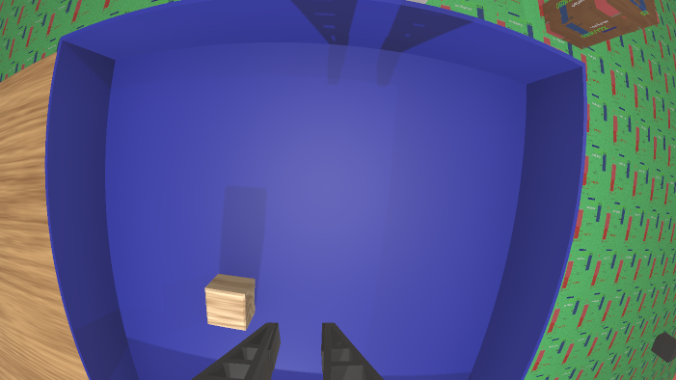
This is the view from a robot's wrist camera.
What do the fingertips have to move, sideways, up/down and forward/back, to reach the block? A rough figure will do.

4 centimetres left; 0 centimetres up; 3 centimetres forward

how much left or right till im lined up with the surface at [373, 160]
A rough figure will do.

3 centimetres right

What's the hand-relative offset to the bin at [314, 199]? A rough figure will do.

0 centimetres right; 5 centimetres up; 5 centimetres forward

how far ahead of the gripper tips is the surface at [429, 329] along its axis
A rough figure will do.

5 centimetres

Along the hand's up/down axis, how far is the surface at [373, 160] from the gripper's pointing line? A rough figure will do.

7 centimetres up

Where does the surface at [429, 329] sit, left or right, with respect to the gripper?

right

